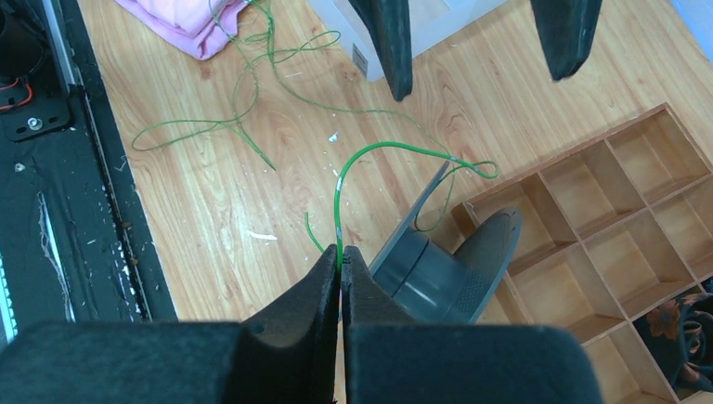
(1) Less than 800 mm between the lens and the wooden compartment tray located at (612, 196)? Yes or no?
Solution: Yes.
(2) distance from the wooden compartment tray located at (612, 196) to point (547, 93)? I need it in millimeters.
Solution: 143 mm.
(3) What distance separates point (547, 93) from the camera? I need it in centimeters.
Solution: 48.2 cm.
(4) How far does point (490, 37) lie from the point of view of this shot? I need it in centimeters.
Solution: 49.8 cm.
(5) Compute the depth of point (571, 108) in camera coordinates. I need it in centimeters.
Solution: 47.9 cm.
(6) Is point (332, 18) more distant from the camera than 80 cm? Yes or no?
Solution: No.
